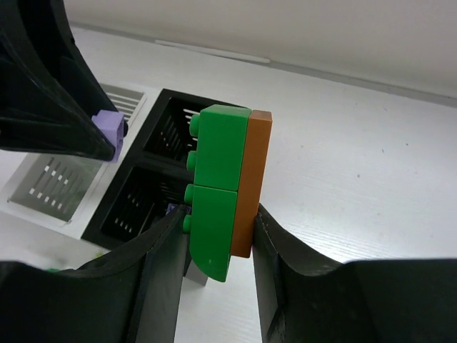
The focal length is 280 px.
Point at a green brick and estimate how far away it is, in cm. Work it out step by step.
Pixel: (219, 128)
Opposite edges: (198, 142), (243, 150)
Apparent size = √((243 − 198)² + (150 − 142)²) = 46 px
Actual size ≈ 1.9 cm
Distance = focal length × actual size / apparent size = 280 × 1.9 / 46 = 11.6 cm
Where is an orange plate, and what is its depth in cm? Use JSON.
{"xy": [259, 123], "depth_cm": 11.0}
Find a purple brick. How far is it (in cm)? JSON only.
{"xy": [108, 121], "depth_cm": 22.2}
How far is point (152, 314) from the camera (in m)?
0.078
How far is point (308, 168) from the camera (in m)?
0.419
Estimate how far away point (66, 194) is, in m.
0.358
